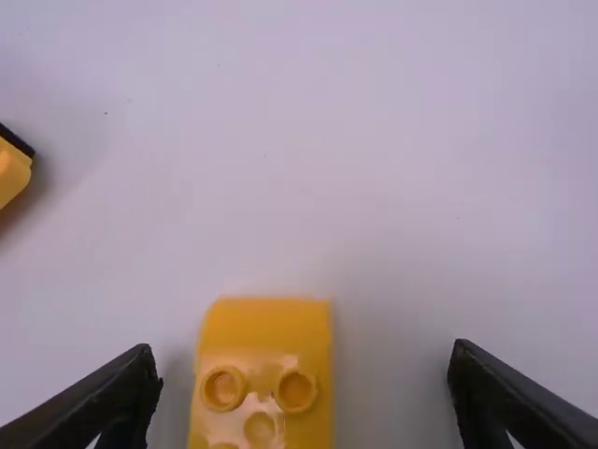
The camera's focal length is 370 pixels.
quick check: the surface at (358, 49) or the yellow brick seen at (268, 327) closer to cam? Reply in plain English.
The nearer one is the yellow brick seen at (268, 327).
Compute the depth of the surface at (288, 90) in camera coordinates. (Unit: cm) Reply in plain English.
13.6 cm or so.
What's nearer the camera in this picture, the surface at (375, 340) or the surface at (234, 125)? Reply in plain English.
That's the surface at (375, 340).
Distance from camera: which is greater, the surface at (192, 86) or the surface at (30, 248)? Reply in plain English.
Farther: the surface at (192, 86)
